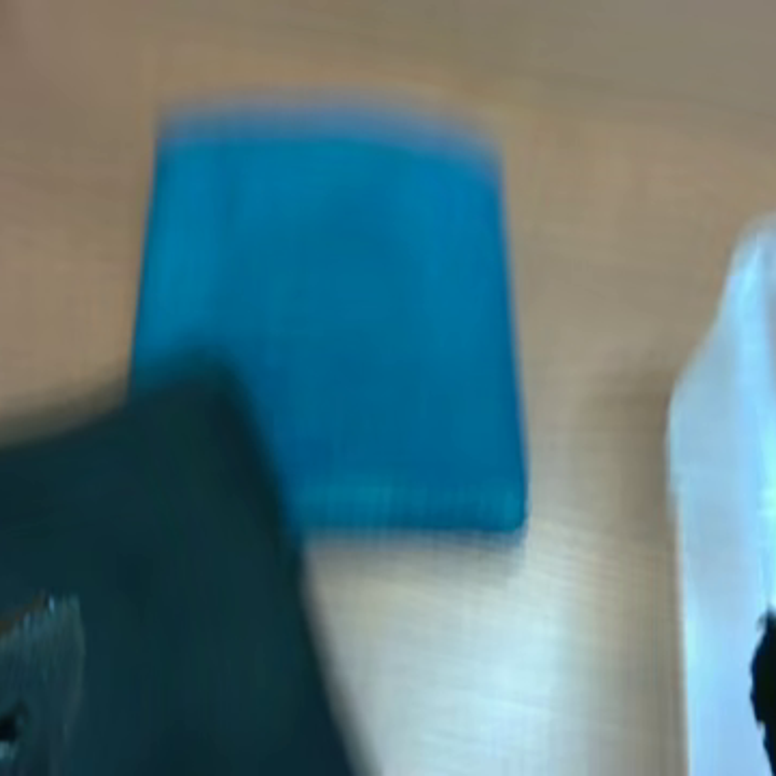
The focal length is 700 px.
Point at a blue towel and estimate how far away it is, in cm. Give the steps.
Location: (328, 246)
Edge pixels: (139, 317), (509, 317)
Size in pixels = 509 − 139 = 370 px
Physical size ≈ 21.8 cm
Depth = focal length × physical size / size in pixels = 700 × 21.8 / 370 = 41.2 cm
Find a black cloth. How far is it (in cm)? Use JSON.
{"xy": [132, 509], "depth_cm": 32.2}
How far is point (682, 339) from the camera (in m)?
0.484
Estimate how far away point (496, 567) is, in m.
0.397
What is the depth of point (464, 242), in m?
0.437
